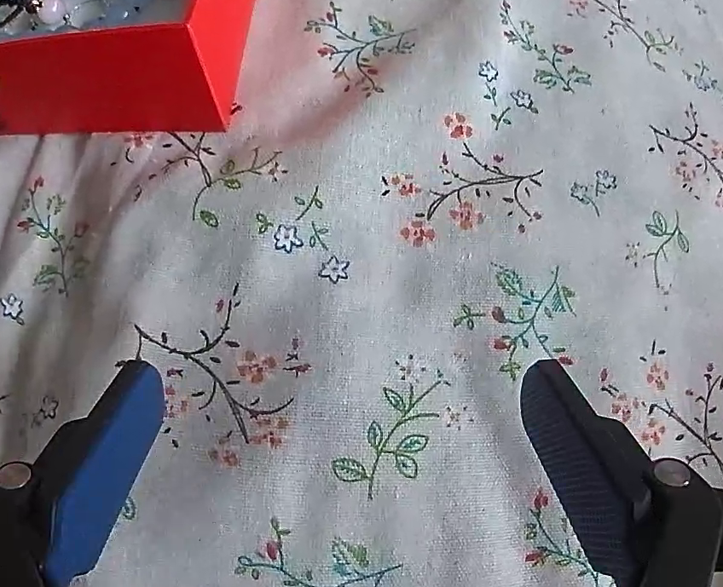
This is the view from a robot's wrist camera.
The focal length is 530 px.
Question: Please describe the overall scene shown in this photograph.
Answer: A pale fabric printed with small flowers, leaves and branches fills most of the view. A red box holding bead-like items is partly visible in the upper left corner. The two jaws of a gripper extend into the frame from the lower left and lower right.

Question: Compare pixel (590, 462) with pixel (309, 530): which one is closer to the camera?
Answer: pixel (590, 462)

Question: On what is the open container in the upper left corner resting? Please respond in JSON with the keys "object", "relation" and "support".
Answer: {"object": "red box", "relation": "on", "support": "floral fabric"}

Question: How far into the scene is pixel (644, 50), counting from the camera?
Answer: about 208 millimeters

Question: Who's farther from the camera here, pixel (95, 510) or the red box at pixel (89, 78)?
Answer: the red box at pixel (89, 78)

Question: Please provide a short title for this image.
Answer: Gripper Above Floral Fabric with Red Box

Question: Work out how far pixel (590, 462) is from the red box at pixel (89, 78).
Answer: about 178 millimeters

